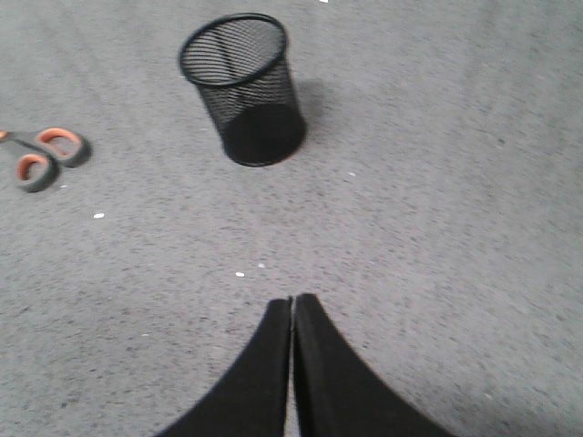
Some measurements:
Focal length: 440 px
1. How far are the pincers' tips from the scissors near (47, 155)?
0.436 m
